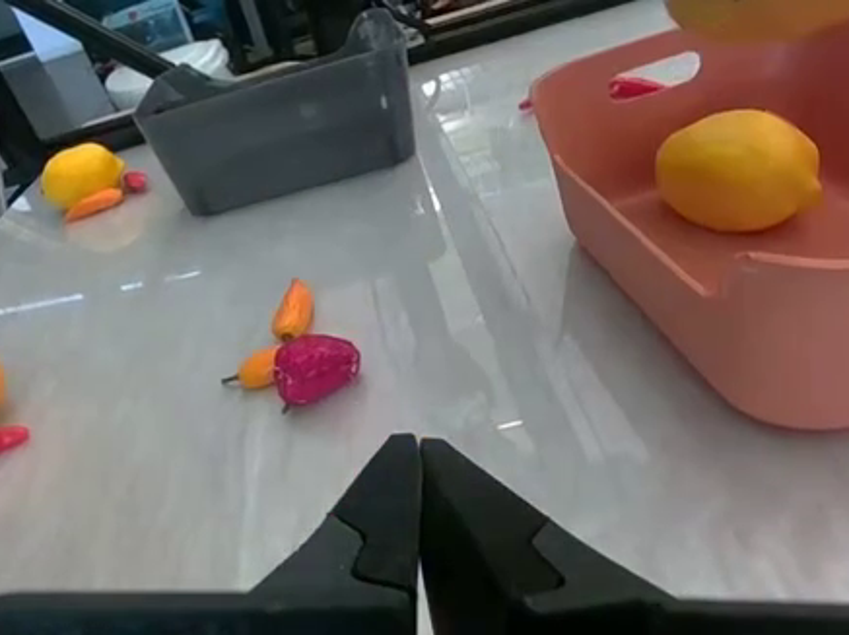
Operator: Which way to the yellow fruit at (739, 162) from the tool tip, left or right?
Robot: Right.
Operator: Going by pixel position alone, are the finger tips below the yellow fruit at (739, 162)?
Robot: Yes.
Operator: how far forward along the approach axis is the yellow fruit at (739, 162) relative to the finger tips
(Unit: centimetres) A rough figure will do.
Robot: 19 cm.
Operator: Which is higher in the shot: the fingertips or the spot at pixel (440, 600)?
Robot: The fingertips.
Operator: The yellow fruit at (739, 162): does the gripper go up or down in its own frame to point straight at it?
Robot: Up.
